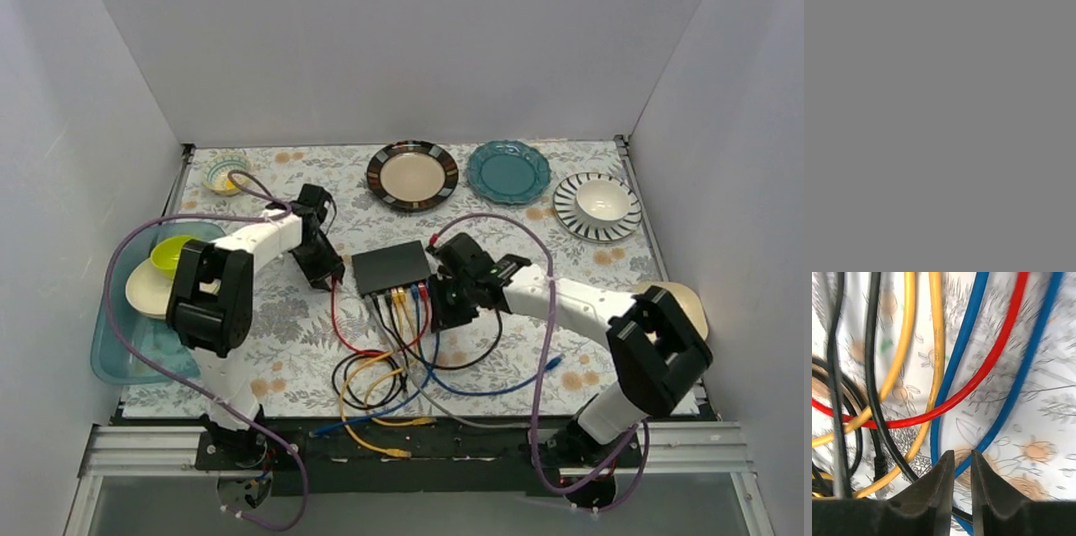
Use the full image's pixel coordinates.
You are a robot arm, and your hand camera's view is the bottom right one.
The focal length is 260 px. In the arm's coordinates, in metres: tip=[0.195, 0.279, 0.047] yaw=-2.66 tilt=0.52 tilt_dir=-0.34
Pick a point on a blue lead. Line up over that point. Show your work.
Blue lead: at (1027, 368)
Spot straight below the gripper: (981, 428)
Error right in the picture: about 0.026 m
Error up in the picture: about 0.046 m
Picture right, in the arm's axes = (cos(yaw), sin(yaw)) = (cos(-2.66), sin(-2.66)) = (-0.886, -0.463)
Picture up, in the arm's axes = (-sin(yaw), cos(yaw)) = (0.463, -0.886)
Move = error right * picture right + error up * picture up = 0.026 * (-0.886, -0.463) + 0.046 * (0.463, -0.886) = (-0.002, -0.053) m
Goal = tip + move = (0.195, 0.279) + (-0.002, -0.053) = (0.193, 0.226) m
Distance to move = sqrt((-0.002)^2 + (-0.053)^2) = 0.053 m
Lined up already (within 0.02 m)? 0.053 >= 0.02, so no
